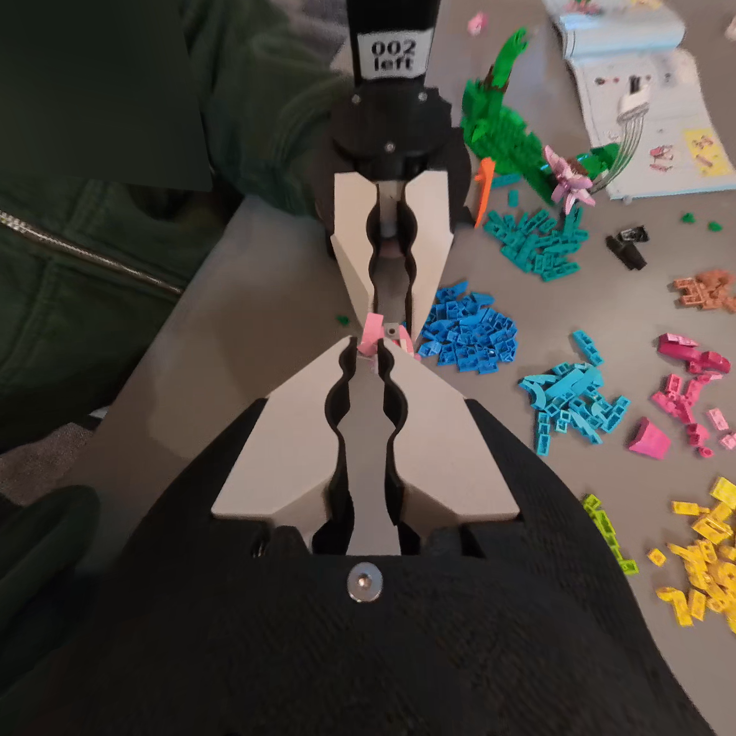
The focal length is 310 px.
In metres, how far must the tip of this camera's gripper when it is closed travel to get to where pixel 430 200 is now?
0.091

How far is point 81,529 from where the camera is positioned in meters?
0.192

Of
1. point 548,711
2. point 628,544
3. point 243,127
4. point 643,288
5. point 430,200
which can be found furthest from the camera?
point 643,288

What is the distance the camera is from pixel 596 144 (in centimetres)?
31.5

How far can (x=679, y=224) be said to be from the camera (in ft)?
0.951

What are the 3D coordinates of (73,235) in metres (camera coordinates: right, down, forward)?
(-0.174, -0.078, 0.182)

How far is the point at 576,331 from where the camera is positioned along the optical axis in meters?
0.260

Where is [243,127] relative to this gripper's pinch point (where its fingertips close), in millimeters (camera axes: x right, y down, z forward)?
(-101, -181, 96)

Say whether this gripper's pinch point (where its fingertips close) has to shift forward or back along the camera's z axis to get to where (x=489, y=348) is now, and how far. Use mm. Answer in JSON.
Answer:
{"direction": "forward", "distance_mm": 103}

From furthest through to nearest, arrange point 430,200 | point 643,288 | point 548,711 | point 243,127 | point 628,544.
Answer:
point 643,288 → point 243,127 → point 628,544 → point 430,200 → point 548,711

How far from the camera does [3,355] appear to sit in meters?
0.177

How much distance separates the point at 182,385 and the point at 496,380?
26.2 cm

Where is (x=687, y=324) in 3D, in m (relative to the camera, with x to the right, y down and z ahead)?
(0.274, -0.038, 0.264)

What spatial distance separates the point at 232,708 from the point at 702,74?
603 mm

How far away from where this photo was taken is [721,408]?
0.246 meters

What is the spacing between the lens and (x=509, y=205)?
29.9cm

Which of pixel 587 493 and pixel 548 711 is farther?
pixel 587 493

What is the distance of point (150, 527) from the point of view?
6.2cm

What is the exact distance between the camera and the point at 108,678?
4.1 cm

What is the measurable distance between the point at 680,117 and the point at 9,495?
160.8 cm

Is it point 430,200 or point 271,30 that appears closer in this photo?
point 430,200

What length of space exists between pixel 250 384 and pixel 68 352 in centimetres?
11.7

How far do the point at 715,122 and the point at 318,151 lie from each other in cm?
43.0

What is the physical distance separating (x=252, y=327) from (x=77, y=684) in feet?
0.823

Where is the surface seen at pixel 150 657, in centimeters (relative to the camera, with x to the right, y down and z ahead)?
(-3.0, 4.0, 4.3)

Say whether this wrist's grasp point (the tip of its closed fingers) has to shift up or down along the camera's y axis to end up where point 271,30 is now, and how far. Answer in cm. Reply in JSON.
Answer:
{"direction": "up", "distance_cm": 27.7}

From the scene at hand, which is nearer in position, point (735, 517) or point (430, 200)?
point (430, 200)
